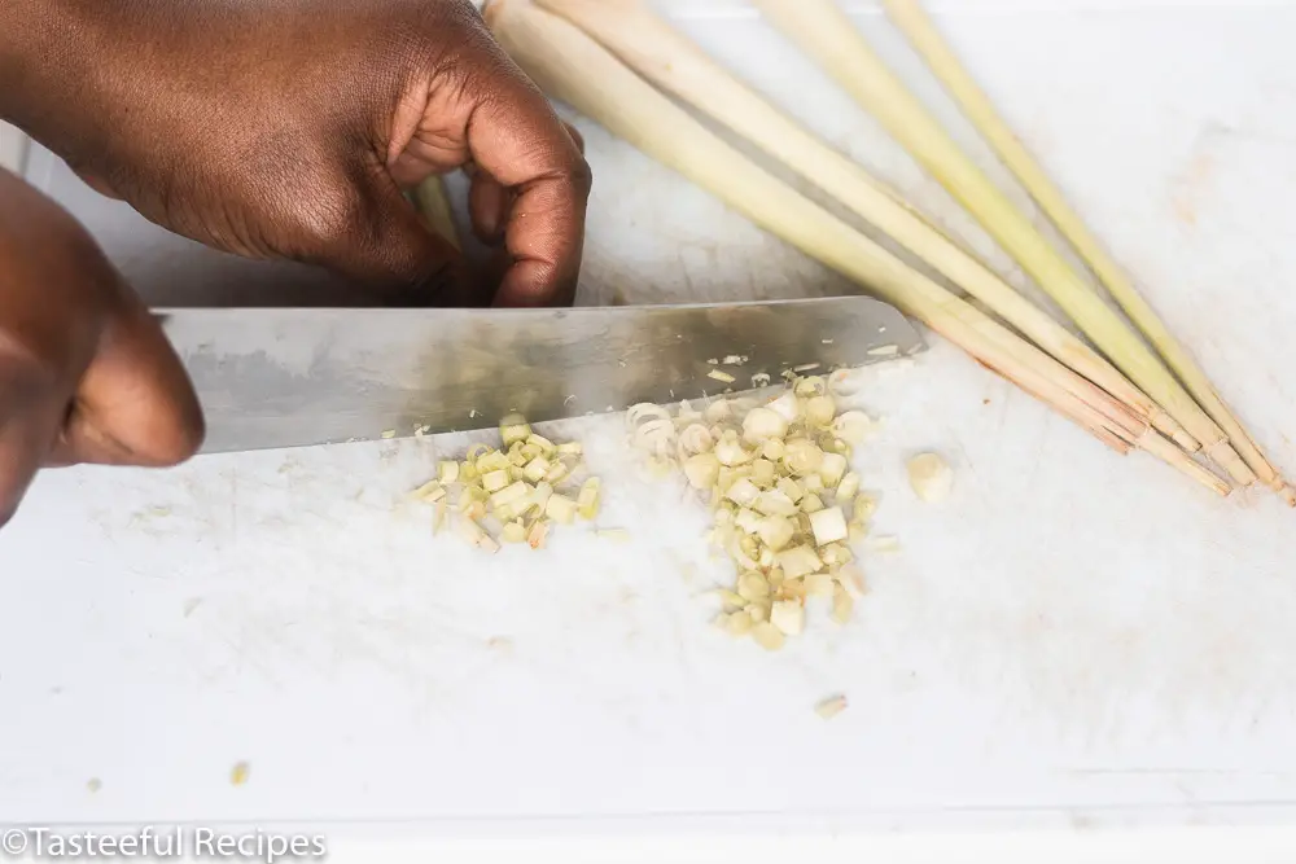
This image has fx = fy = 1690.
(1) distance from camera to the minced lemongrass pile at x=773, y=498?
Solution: 43.6 centimeters
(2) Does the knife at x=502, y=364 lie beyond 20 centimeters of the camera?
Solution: Yes
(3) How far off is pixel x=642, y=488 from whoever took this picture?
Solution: 45.1 centimeters
